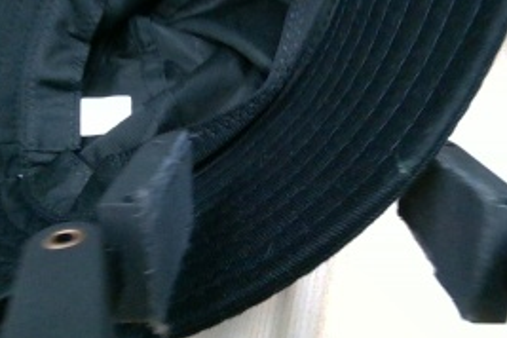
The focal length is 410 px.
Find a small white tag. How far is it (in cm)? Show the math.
Location: (105, 112)
Edge pixels: (80, 115), (128, 115)
Apparent size = 128 - 80 = 48 px
Actual size ≈ 2.9 cm
Depth = focal length * actual size / apparent size = 410 * 2.9 / 48 = 24.8 cm
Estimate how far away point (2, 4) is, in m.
0.223
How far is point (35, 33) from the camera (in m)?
0.228
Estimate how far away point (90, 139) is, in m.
0.230
